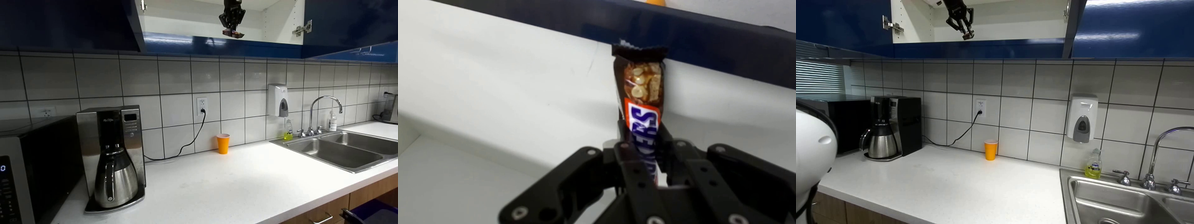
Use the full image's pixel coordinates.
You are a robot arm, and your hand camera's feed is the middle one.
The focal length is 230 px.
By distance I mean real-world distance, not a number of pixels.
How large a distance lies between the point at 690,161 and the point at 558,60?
0.451ft

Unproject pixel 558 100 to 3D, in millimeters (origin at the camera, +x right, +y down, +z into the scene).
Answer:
(-40, -12, 239)

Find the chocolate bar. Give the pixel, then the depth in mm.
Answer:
(642, 90), 145 mm

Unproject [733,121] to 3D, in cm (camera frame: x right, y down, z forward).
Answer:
(10.8, 0.7, 18.4)

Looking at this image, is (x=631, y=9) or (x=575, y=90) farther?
(x=575, y=90)

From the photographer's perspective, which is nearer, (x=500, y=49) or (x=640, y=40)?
(x=640, y=40)

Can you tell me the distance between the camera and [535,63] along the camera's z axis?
0.210m

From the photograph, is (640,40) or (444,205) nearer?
(640,40)

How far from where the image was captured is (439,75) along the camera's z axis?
284 millimetres

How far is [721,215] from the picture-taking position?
0.072 meters

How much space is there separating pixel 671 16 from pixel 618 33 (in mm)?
38

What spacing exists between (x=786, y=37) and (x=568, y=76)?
158 millimetres

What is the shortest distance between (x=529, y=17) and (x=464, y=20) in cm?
6.4

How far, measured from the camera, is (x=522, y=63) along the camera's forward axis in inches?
8.50

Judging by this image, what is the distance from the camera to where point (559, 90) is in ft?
0.743

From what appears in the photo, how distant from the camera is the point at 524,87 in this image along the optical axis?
0.243m

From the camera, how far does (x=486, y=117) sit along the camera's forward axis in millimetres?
327

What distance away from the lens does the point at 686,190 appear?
0.312 ft
